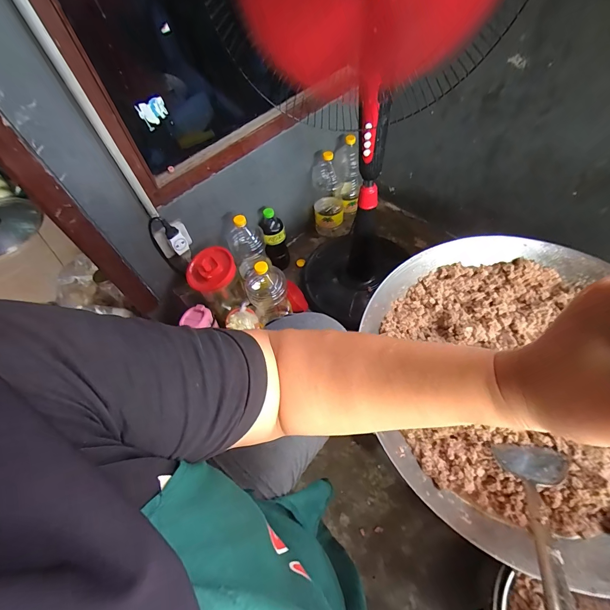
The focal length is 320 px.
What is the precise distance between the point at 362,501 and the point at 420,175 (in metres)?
0.986

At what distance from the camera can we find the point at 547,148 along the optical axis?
77.9 centimetres

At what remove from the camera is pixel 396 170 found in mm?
1134

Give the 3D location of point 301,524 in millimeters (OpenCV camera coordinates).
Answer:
(-4, 272, 392)

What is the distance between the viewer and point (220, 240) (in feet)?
2.840

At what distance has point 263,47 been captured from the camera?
588mm

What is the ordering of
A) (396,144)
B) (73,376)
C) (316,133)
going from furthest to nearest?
(396,144)
(316,133)
(73,376)

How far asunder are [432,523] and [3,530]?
80.5cm

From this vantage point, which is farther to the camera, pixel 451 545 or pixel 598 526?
pixel 451 545

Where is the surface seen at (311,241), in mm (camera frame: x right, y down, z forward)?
(23, -229, 1146)

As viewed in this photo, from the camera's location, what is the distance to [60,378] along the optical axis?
14.1cm

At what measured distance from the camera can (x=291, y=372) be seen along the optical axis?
266 millimetres

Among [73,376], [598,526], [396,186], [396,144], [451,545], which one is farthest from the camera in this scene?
[396,186]

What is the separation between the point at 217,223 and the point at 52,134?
14.73 inches

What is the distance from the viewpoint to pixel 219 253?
0.800 metres

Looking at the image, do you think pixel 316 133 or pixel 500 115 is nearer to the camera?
pixel 500 115

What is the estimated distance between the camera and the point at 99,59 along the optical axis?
23.70 inches

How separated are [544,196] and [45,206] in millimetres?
1150

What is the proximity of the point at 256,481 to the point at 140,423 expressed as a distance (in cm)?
22.7

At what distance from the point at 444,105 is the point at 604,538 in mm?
999

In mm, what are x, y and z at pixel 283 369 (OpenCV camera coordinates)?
(-18, 55, 271)

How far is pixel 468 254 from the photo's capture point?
71.7cm

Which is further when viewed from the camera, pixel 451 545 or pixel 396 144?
pixel 396 144
